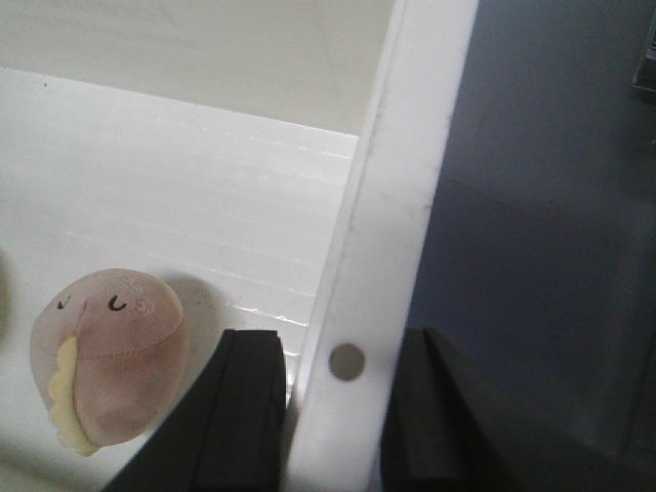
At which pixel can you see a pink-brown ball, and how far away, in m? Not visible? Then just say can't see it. column 104, row 350, 0.25 metres
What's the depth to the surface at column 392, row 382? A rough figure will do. Roughly 0.09 metres from the viewpoint.
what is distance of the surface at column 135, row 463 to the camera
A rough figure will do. I'd say 0.07 metres.
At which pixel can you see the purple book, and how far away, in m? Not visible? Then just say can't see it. can't see it
